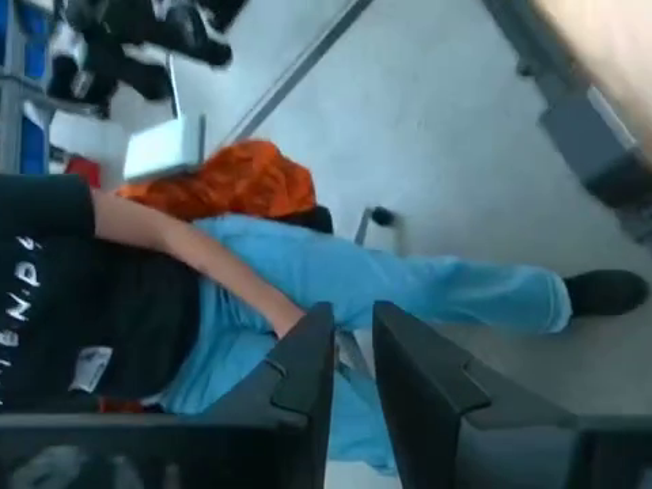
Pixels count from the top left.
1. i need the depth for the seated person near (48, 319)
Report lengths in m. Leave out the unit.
0.391
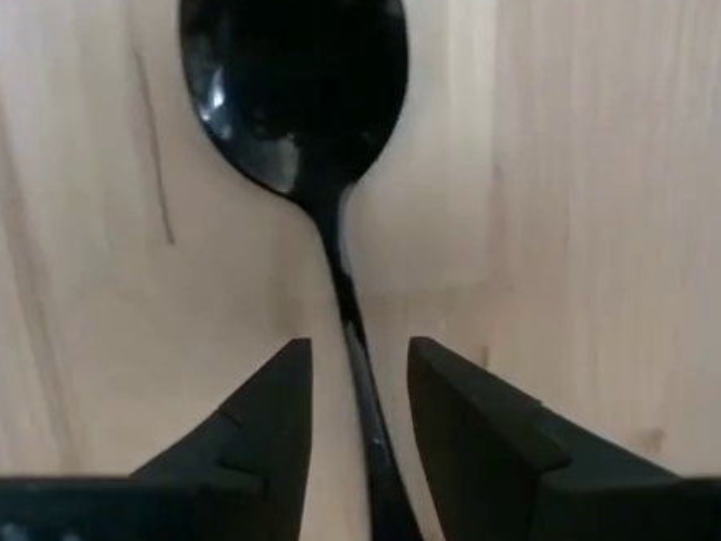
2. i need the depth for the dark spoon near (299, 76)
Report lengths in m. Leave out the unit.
0.100
